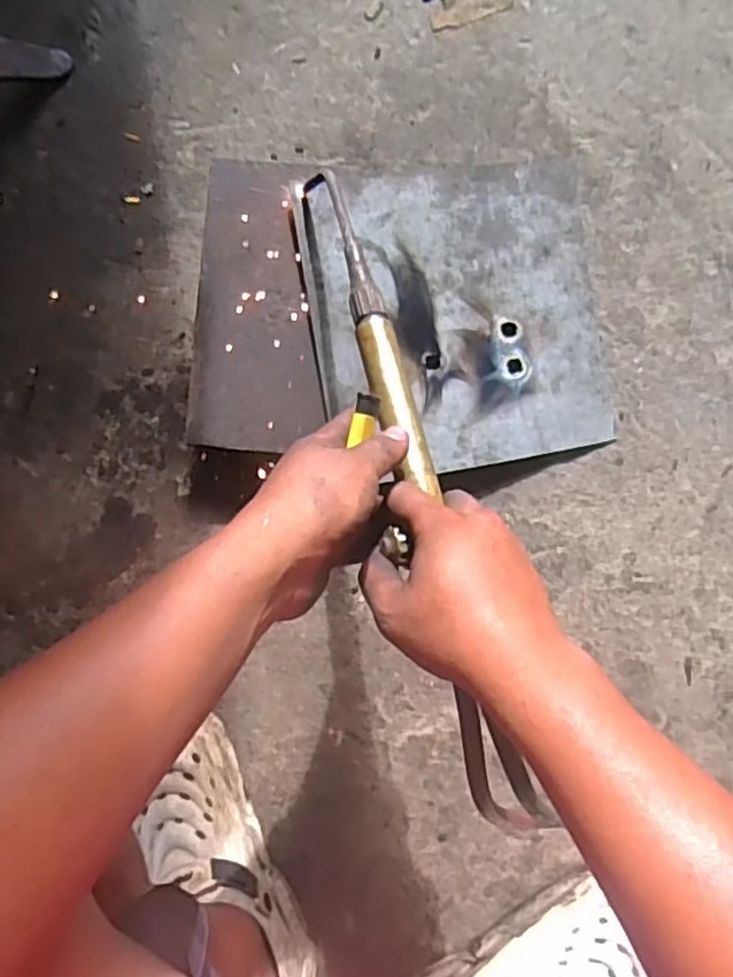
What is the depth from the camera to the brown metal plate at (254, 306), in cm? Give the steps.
Opposite edges: (274, 161), (250, 453)
Actual size parallel to the image plane ≈ 26.0 cm
Size in pixels = √((274 − 250)² + (453 − 161)²) = 293 px
Focal length ≈ 730 px
Depth = focal length × actual size / size in pixels = 730 × 26.0 / 293 = 64.8 cm
